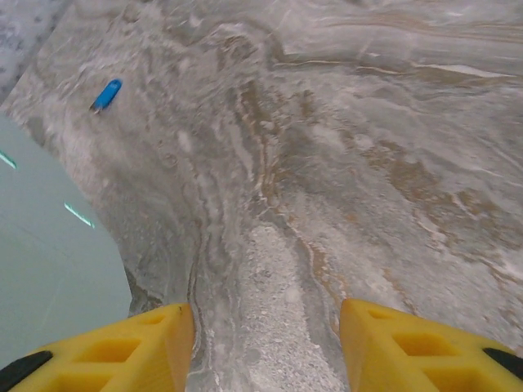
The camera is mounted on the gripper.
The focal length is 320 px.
sideways + vertical offset from gripper axis to the blue key fob
(in cm) Round it. Reply in plain English. For a straight-on approach to the blue key fob, shift the end effector 21 cm left and 1 cm up.
find the forward offset of the blue key fob from the fingertips along the approach axis
(in cm) Round it. Reply in plain English. Only counting the approach direction, the blue key fob is forward of the fingertip plane by 37 cm.
